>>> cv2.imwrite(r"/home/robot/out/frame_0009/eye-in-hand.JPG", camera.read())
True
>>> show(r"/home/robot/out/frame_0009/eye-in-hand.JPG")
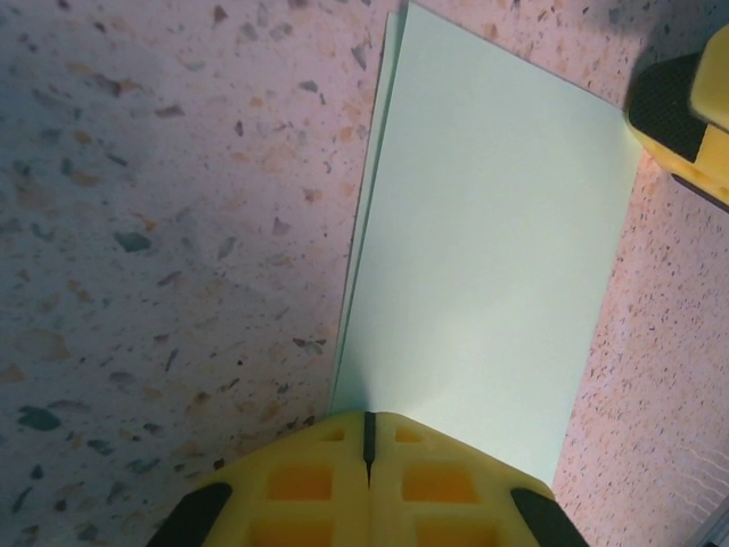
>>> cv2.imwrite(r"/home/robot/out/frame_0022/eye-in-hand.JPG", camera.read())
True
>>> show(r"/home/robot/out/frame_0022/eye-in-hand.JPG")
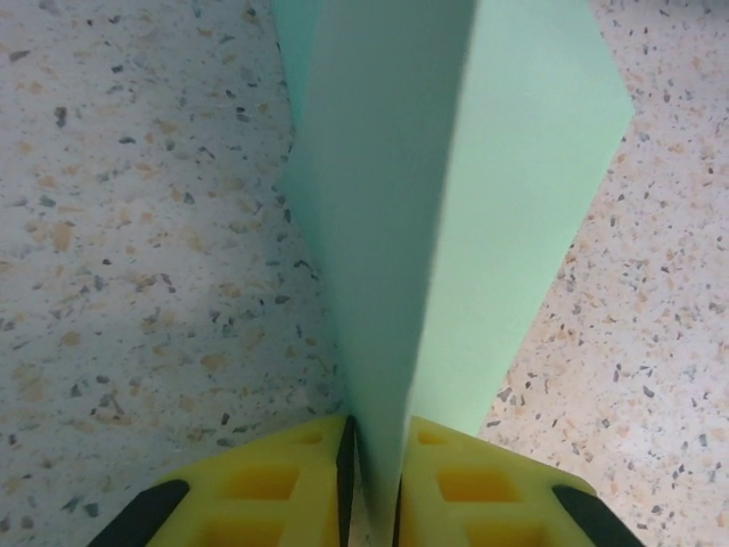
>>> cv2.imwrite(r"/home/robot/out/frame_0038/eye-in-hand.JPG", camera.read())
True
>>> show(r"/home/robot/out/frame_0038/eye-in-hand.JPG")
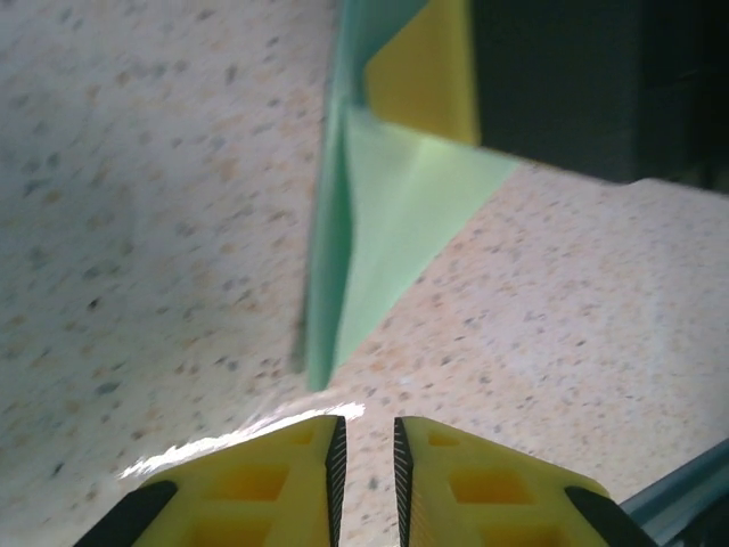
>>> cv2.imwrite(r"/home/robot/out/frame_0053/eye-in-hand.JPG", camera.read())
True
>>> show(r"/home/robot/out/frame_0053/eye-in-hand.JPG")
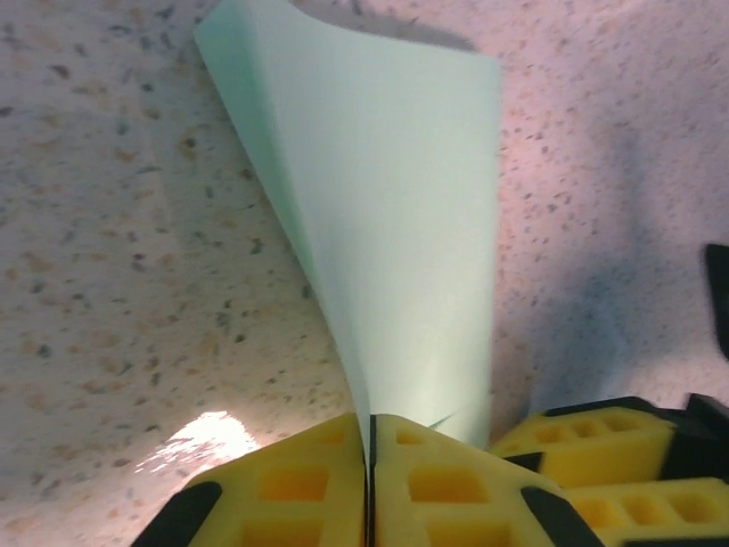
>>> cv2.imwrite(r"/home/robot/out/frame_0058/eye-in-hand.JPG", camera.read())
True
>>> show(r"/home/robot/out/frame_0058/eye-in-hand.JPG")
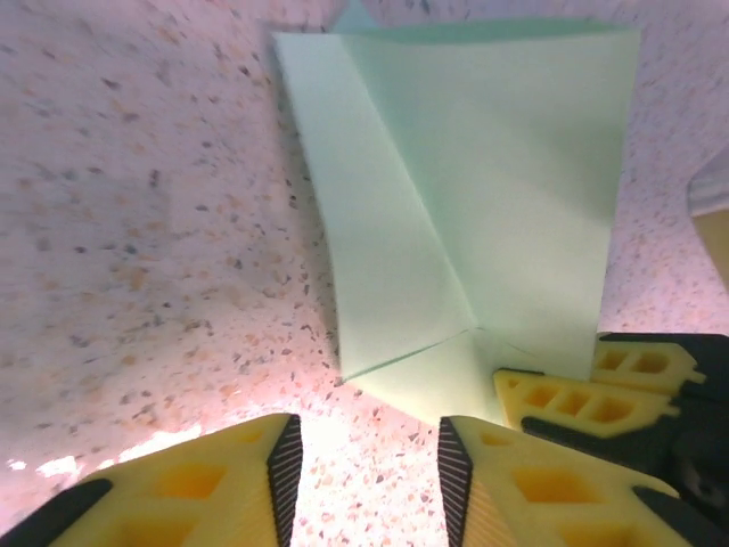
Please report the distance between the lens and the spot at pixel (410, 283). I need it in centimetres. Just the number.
14.7
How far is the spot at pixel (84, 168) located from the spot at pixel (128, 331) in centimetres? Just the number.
3.9
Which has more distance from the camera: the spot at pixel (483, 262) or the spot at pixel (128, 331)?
spot at pixel (483, 262)
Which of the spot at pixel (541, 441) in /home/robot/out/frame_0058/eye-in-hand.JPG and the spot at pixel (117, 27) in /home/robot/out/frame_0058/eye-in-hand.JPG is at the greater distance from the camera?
spot at pixel (117, 27) in /home/robot/out/frame_0058/eye-in-hand.JPG
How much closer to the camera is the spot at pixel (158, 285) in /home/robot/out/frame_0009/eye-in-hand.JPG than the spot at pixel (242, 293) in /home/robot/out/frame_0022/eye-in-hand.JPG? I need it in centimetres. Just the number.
3.2
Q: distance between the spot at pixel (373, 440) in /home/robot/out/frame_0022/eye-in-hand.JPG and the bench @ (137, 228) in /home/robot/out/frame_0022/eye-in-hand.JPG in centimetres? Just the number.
6.4
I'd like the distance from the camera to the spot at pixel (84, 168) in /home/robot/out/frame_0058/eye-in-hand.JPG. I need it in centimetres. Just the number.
9.9
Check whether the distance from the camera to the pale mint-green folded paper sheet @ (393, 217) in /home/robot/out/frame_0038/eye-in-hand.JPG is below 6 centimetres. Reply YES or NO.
NO
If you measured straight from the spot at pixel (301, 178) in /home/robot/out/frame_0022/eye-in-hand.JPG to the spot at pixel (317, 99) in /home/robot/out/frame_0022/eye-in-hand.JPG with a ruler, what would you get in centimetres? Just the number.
1.7
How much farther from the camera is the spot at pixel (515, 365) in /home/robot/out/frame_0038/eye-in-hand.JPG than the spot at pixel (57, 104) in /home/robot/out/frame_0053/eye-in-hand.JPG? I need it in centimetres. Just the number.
11.1
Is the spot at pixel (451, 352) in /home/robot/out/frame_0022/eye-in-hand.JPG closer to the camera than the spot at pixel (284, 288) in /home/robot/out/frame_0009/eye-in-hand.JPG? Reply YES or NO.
NO
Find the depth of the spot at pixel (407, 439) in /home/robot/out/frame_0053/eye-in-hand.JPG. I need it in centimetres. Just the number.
7.8
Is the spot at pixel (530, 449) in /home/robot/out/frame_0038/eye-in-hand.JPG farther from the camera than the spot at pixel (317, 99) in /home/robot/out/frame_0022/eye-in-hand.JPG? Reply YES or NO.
YES
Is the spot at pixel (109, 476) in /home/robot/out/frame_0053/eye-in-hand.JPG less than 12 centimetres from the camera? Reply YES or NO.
YES
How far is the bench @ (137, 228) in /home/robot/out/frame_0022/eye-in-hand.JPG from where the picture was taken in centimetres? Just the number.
9.0
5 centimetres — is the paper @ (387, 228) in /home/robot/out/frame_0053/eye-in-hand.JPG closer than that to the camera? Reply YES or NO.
NO
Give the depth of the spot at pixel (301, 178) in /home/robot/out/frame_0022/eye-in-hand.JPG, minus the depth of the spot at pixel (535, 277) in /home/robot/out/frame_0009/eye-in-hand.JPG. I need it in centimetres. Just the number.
-2.2
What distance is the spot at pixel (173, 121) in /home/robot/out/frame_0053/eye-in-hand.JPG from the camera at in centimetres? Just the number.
8.6
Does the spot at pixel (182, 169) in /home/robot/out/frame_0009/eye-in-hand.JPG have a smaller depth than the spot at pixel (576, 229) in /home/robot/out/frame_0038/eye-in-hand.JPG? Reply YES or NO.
YES
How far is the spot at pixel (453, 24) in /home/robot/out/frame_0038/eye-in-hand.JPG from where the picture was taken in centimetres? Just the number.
9.4
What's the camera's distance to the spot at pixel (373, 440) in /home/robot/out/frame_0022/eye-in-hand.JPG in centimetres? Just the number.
8.5
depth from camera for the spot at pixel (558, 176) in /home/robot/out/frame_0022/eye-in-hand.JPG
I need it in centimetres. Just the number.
12.5
